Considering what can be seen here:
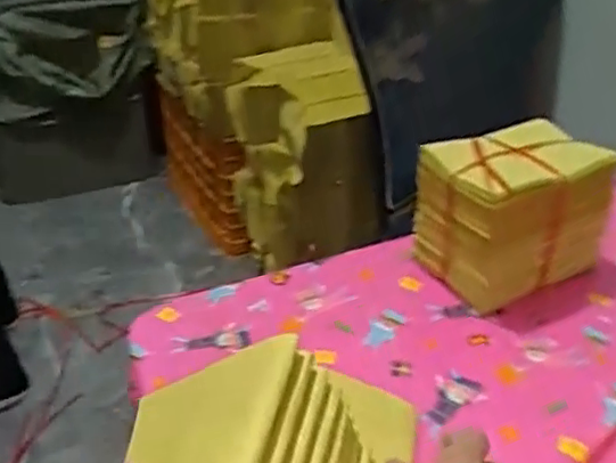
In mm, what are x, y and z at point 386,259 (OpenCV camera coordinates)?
(85, 30, 771)

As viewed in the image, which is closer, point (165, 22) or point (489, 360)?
point (489, 360)

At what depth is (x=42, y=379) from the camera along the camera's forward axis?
1727mm

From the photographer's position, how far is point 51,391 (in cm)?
172.2

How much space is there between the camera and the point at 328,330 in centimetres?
70.6

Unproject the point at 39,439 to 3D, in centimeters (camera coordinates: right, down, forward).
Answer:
(-58.1, 44.9, 153.1)

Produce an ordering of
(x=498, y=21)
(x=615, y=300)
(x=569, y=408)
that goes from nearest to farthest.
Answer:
1. (x=569, y=408)
2. (x=615, y=300)
3. (x=498, y=21)

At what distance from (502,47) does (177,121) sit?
1.040 meters

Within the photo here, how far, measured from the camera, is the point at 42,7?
230.0cm

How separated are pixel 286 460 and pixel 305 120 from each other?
1.247m

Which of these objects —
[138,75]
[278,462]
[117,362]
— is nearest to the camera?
[278,462]

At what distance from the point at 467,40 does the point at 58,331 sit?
1219 mm

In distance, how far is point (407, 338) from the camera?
27.05 inches

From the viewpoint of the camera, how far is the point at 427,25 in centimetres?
129.0

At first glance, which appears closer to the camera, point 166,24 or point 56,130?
point 166,24

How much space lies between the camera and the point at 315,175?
1.539 m

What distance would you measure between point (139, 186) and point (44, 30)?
632mm

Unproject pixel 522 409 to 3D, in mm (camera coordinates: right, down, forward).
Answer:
(180, 150, 603)

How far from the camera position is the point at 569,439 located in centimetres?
57.4

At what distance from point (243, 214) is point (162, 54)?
1.878 feet

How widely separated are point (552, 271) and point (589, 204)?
78mm

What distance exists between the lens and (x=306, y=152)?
4.969 feet

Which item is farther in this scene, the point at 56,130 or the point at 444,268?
the point at 56,130
